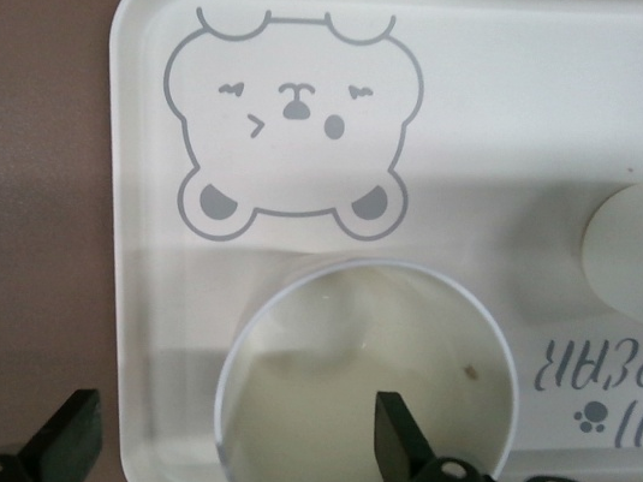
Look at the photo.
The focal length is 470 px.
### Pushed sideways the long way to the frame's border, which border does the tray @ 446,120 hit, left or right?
left

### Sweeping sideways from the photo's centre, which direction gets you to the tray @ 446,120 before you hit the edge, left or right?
right

